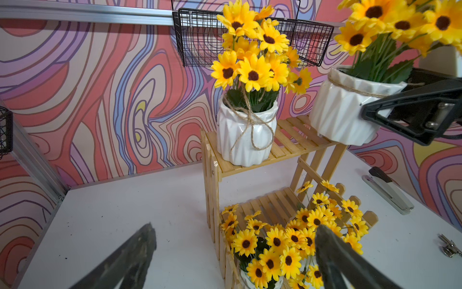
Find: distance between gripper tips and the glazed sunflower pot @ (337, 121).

20.7 cm

